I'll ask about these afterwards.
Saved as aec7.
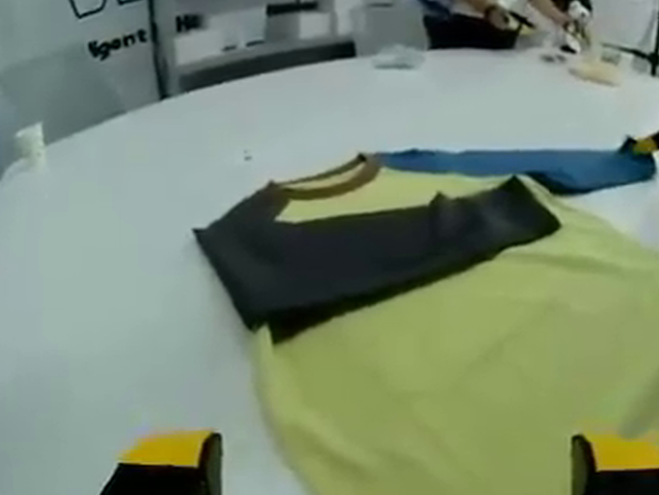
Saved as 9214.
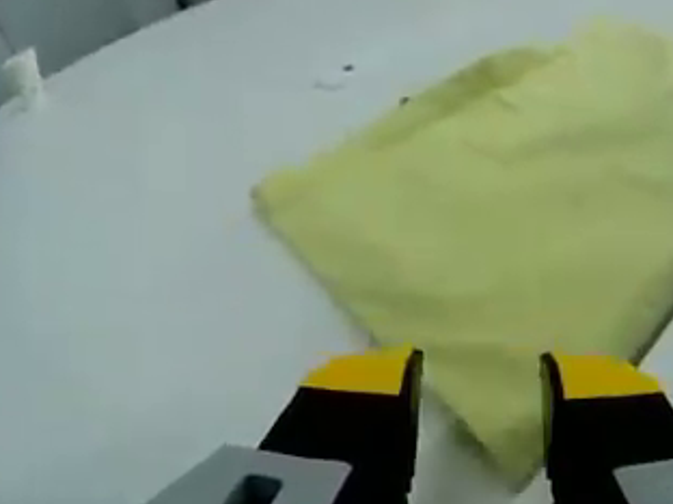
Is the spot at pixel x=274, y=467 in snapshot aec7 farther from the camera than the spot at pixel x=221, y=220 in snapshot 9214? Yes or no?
no
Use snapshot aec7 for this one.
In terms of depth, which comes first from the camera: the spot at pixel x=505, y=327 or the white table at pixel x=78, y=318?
the spot at pixel x=505, y=327
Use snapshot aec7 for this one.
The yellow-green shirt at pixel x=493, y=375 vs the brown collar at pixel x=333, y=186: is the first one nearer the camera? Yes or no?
yes
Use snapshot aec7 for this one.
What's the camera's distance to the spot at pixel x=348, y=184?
42.5 centimeters
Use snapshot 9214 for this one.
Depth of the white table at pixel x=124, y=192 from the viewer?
32.5 centimeters
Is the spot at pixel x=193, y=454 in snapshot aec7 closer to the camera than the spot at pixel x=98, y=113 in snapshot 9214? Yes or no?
yes
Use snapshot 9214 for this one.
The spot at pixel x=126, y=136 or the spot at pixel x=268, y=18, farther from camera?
the spot at pixel x=268, y=18
